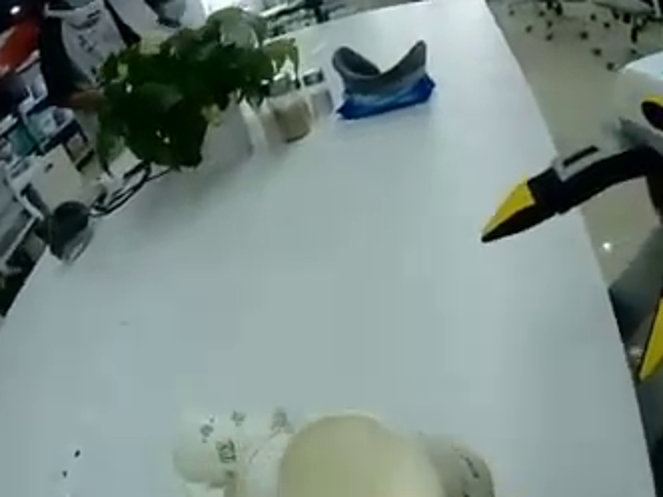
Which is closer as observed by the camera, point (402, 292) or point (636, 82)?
point (636, 82)

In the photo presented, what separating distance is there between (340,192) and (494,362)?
338 mm

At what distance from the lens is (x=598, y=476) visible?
0.718 feet

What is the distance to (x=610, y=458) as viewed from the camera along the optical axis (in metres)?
0.22

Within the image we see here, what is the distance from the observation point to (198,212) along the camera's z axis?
0.70 meters

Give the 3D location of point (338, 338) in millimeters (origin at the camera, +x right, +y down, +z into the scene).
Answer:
(6, 85, 400)

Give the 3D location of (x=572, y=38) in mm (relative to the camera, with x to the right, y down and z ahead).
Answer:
(1926, -1940, 2951)

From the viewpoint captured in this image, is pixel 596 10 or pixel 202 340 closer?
pixel 202 340

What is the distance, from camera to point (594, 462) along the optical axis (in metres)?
0.23

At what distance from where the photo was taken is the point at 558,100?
217.5 cm

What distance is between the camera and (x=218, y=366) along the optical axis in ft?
1.42

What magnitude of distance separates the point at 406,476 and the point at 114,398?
0.47 m

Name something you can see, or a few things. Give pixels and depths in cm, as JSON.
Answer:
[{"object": "potted plant", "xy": [172, 92], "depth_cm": 61.9}]

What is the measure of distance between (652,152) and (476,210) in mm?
257

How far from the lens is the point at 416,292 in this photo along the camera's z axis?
406 millimetres

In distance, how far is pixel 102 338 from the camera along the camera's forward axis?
561mm

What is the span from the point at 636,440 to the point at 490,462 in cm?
11.3

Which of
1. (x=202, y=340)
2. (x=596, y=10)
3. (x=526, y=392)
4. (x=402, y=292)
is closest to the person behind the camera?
(x=526, y=392)
